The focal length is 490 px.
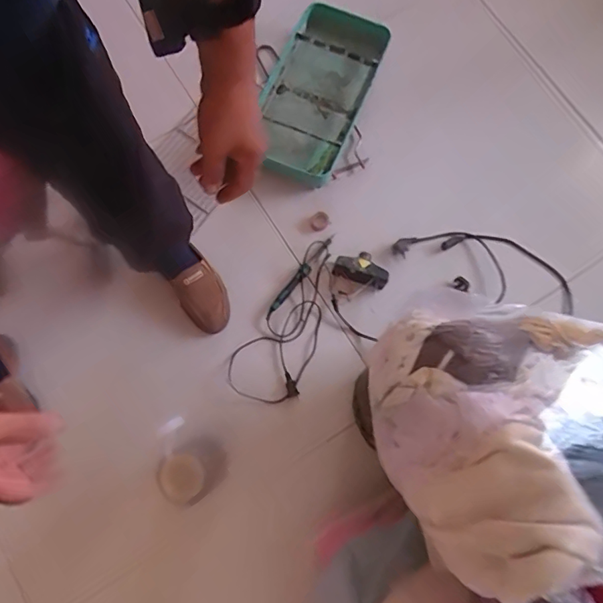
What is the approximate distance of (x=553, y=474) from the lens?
52.1 centimetres

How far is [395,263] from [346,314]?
161 millimetres

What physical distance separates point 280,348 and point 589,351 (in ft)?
1.88

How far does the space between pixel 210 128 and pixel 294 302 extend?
1.989 feet

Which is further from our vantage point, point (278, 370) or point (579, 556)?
point (278, 370)

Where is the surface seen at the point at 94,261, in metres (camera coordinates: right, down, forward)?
(-0.452, -0.087, 1.051)

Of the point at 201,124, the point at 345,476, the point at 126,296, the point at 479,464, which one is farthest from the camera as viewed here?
the point at 126,296

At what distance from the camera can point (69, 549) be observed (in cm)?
101.1

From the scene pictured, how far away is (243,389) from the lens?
1.00m

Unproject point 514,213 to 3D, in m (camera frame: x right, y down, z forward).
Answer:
(0.672, -0.278, 1.539)

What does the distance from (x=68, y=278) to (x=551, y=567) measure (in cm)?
95.3

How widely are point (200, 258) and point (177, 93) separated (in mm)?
426

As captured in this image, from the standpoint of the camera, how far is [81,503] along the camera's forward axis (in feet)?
3.48

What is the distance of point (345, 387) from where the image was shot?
39.63 inches

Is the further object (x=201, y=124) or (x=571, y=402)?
(x=571, y=402)

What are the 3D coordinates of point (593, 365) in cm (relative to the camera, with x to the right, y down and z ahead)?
(36.7, 8.1, 61.8)

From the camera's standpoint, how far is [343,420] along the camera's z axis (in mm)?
996

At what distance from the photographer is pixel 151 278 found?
1105 mm

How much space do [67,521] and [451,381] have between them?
878mm

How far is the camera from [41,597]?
3.077 ft

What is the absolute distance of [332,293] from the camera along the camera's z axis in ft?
3.46

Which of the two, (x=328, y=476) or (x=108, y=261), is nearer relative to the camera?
(x=328, y=476)

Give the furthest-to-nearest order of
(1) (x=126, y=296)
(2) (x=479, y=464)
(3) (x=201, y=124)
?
(1) (x=126, y=296) → (2) (x=479, y=464) → (3) (x=201, y=124)
